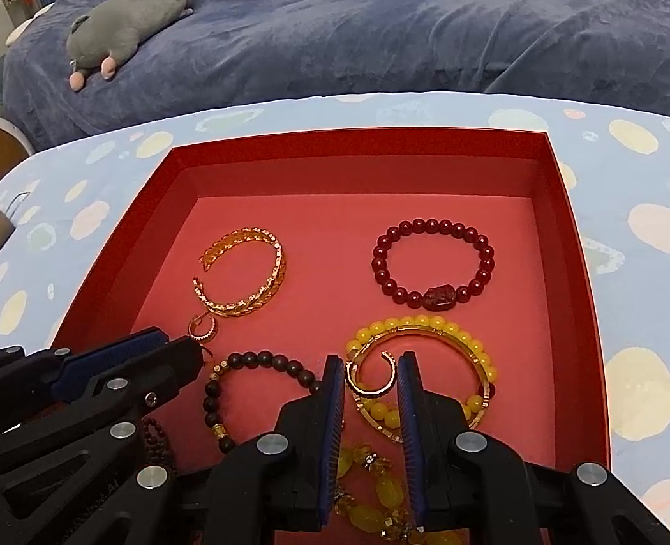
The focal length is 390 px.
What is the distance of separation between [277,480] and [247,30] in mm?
903

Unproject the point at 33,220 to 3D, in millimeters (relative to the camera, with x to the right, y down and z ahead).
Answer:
(-351, -59, 357)

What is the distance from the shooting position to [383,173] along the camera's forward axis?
0.234m

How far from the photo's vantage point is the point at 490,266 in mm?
193

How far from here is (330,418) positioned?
90mm

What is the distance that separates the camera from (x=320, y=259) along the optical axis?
226 millimetres

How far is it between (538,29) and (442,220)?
24.54 inches

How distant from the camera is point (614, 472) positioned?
122mm

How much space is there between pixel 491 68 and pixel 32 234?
751 mm

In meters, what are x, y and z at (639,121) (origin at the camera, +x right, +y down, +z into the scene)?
(0.265, -0.135, 0.253)

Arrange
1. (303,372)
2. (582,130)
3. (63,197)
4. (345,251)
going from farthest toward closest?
(63,197) → (582,130) → (345,251) → (303,372)

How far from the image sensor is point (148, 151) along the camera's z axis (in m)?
0.366

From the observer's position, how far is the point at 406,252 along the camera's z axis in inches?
8.50

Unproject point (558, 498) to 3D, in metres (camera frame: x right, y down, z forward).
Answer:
(0.042, 0.044, 0.058)

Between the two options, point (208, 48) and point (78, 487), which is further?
point (208, 48)

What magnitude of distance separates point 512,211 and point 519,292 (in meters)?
0.058

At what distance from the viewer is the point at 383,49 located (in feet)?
2.137

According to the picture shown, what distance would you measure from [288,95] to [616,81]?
65.7cm

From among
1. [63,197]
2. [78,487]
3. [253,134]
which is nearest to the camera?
[78,487]

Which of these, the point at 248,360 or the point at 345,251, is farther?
the point at 345,251

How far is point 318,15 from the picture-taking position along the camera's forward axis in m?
0.689

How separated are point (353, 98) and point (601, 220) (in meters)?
0.237

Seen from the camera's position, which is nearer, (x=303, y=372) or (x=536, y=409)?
(x=536, y=409)
